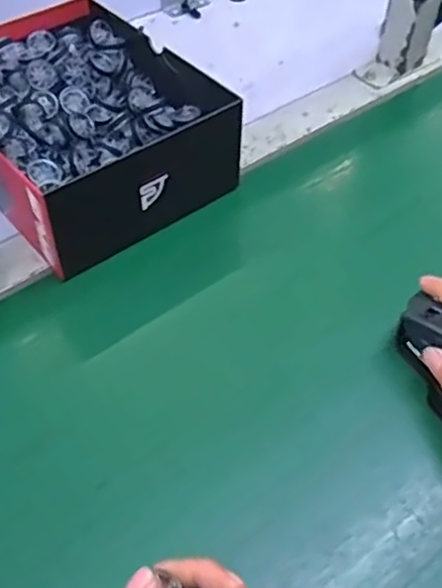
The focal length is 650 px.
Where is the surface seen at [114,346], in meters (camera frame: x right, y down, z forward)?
(-0.100, 0.049, 0.603)

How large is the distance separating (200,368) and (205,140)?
233 millimetres

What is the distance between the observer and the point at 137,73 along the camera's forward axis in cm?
60.5

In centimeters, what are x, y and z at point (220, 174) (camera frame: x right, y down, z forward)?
(-0.1, -10.2, 55.4)

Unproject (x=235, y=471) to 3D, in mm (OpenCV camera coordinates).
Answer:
(14, 173, 635)

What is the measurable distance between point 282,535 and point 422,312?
11.69 inches

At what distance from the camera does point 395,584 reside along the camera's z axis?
14.63 inches

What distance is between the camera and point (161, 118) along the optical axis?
1.879 feet

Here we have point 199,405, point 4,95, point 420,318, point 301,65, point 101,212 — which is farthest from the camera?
point 301,65

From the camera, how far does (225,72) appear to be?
70.5 centimetres

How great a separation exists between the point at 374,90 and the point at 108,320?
1.219 feet

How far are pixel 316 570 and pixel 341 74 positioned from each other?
20.53 inches

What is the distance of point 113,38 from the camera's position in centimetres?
61.5

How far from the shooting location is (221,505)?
62.4 cm

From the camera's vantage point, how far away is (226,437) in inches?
25.26

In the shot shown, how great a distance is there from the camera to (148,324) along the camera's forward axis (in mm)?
623

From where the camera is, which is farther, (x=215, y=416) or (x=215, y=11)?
(x=215, y=11)

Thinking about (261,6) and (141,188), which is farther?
(261,6)

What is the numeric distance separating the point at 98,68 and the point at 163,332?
259mm

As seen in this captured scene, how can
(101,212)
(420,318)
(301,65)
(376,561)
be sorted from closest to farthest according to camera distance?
(376,561), (420,318), (101,212), (301,65)

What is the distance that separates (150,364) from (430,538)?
12.15 inches

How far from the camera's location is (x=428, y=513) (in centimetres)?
39.8

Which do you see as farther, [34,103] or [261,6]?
[261,6]
